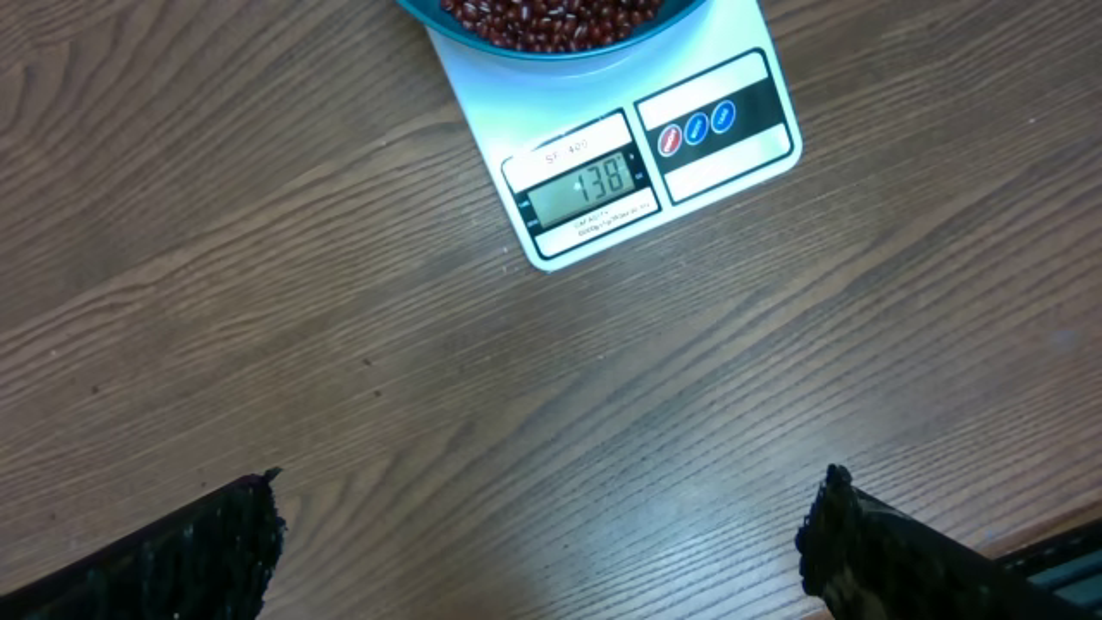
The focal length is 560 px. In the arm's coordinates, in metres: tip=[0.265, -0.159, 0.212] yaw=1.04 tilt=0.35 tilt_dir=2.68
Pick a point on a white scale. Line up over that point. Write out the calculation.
White scale: pixel (629, 135)
Spot straight below the gripper: (561, 331)
Offset right in the image ~ 0.033 m
Offset up in the image ~ 0.104 m
Image right, in the arm's axes = (cos(yaw), sin(yaw)) = (cos(1.04), sin(1.04)) = (0.506, 0.862)
Image up, in the arm's axes = (-sin(yaw), cos(yaw)) = (-0.862, 0.506)
Move = offset right * image right + offset up * image up = 0.033 * (0.506, 0.862) + 0.104 * (-0.862, 0.506) = (-0.073, 0.081) m
Target = tip + move = (0.265, -0.159) + (-0.073, 0.081) = (0.192, -0.078) m
Distance to move = sqrt((-0.073)**2 + 0.081**2) = 0.109 m
Lined up to begin with (within 0.02 m)? 0.109 >= 0.02, so no
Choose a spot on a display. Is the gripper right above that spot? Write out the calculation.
Display: pixel (588, 188)
Spot straight below the gripper: (561, 331)
Offset right in the image ~ 0.013 m
Offset up in the image ~ 0.077 m
Image right, in the arm's axes = (cos(yaw), sin(yaw)) = (cos(1.04), sin(1.04)) = (0.506, 0.862)
Image up, in the arm's axes = (-sin(yaw), cos(yaw)) = (-0.862, 0.506)
Move = offset right * image right + offset up * image up = 0.013 * (0.506, 0.862) + 0.077 * (-0.862, 0.506) = (-0.060, 0.050) m
Target = tip + move = (0.265, -0.159) + (-0.060, 0.050) = (0.205, -0.109) m
Distance to move = sqrt((-0.060)**2 + 0.050**2) = 0.078 m
Lined up (within 0.02 m)? 0.078 >= 0.02, so no
